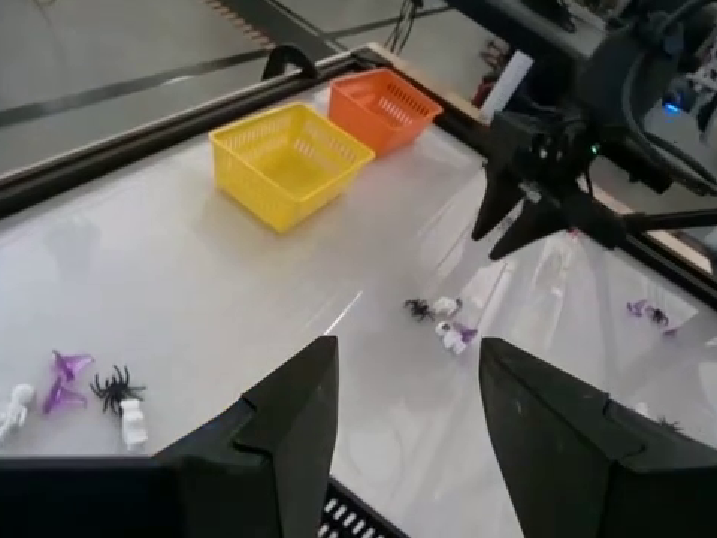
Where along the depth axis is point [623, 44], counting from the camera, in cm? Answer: Around 34.5 cm
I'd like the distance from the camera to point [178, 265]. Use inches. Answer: Around 16.1 in
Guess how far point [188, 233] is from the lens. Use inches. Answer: Around 17.1 in
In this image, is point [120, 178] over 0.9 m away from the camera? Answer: Nope
